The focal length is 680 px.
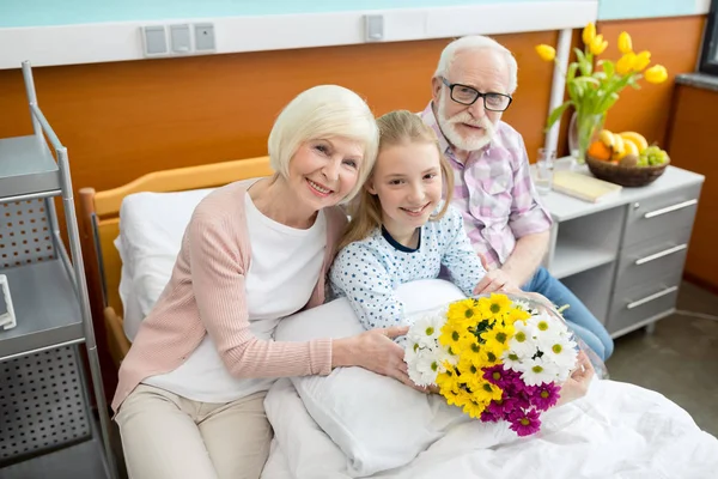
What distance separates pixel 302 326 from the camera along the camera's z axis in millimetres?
1467

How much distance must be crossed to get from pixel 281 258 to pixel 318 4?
1.14 metres

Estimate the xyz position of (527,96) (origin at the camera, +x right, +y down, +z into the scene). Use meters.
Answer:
(0.70, -0.60, 2.85)

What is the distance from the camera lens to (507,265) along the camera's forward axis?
1.98 meters

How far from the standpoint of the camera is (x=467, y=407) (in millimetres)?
1197

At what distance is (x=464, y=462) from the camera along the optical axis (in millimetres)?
1211

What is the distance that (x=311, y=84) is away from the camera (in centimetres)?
234

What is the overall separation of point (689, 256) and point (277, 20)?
2.36 meters

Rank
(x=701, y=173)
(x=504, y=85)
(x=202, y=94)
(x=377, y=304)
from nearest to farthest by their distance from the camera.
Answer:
(x=377, y=304) → (x=504, y=85) → (x=202, y=94) → (x=701, y=173)

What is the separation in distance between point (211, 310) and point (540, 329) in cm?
64

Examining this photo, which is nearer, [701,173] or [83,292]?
[83,292]

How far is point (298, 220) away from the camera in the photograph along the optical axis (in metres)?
1.49

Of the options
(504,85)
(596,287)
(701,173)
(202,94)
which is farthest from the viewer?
(701,173)

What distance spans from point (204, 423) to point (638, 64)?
82.5 inches

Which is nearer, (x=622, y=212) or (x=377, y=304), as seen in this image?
(x=377, y=304)

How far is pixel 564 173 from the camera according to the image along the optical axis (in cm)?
272

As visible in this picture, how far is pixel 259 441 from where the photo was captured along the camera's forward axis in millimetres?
1460

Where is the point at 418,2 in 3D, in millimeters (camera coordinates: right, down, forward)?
(214, -852, 2451)

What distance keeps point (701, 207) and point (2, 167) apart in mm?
2957

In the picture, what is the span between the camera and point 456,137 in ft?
6.16

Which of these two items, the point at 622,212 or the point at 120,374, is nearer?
the point at 120,374

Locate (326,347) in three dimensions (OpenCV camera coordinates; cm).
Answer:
(-7, 22, 137)

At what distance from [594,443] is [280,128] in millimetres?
857
